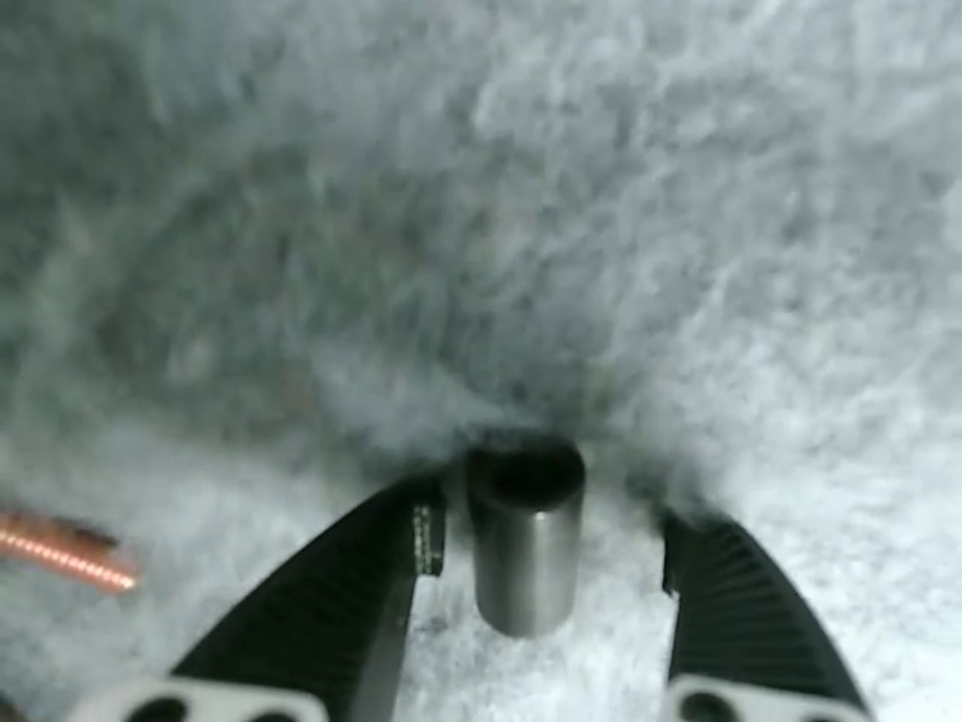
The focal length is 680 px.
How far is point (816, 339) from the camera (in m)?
0.097
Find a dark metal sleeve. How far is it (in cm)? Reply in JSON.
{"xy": [526, 546], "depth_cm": 11.0}
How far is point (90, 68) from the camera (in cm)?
8.2
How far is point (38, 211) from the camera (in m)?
0.092
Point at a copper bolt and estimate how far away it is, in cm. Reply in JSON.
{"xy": [53, 552], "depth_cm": 12.4}
